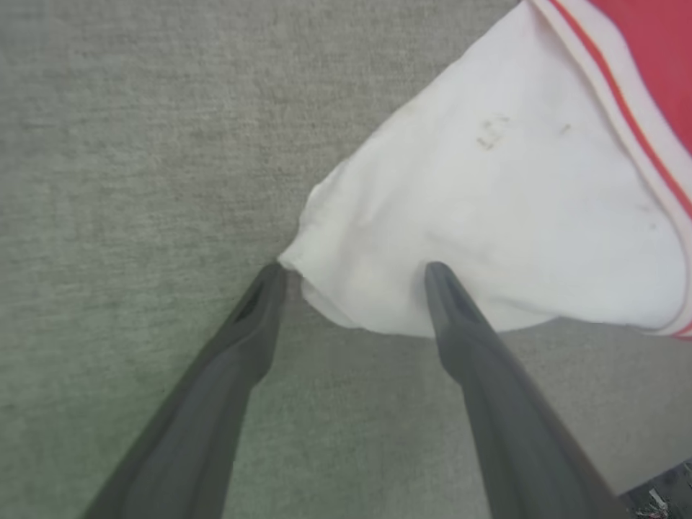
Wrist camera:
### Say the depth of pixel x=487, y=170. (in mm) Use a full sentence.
Pixel x=487, y=170 appears at a camera distance of 112 mm.

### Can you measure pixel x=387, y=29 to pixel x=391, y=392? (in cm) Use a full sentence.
The straight-line distance between pixel x=387, y=29 and pixel x=391, y=392 is 11.5 cm.

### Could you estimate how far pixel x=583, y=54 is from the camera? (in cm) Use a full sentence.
The camera sees pixel x=583, y=54 at a depth of 11.4 cm.

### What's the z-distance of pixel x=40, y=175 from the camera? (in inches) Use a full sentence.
The distance between the lens and pixel x=40, y=175 is 3.6 in.

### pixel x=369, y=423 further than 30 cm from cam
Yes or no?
No.

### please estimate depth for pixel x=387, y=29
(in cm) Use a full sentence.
Pixel x=387, y=29 lies at roughly 10.7 cm from the camera.

